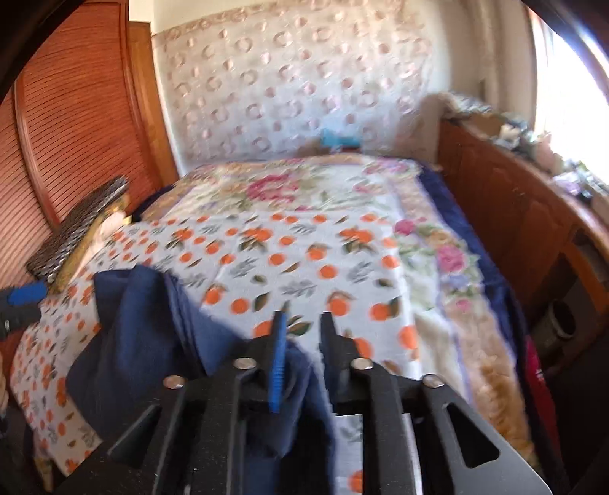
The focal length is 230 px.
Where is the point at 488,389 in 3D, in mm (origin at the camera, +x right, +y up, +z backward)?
(381, -270, -323)

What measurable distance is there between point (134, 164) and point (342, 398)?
4.531 feet

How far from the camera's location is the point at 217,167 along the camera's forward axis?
4.230 feet

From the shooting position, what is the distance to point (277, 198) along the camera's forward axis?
937 millimetres

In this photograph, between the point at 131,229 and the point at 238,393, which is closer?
the point at 238,393

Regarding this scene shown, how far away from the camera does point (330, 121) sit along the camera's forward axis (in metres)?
1.67

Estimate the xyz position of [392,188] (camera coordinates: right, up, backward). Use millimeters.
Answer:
(384, 309, -951)

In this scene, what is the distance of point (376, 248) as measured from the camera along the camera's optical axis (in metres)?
0.28

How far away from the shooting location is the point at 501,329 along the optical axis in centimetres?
41.0

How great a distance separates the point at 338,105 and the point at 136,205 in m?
1.58

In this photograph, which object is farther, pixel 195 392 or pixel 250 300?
pixel 250 300

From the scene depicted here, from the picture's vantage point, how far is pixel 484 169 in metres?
1.04

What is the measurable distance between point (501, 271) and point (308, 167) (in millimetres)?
1186

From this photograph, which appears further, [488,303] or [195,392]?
[488,303]

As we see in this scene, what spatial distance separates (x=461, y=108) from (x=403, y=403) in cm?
183.9

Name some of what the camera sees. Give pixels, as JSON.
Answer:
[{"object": "slatted wooden wardrobe", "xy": [76, 152]}, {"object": "garment", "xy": [152, 335]}]

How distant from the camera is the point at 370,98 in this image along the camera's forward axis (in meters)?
1.47

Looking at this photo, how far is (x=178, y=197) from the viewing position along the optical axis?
3.348 ft
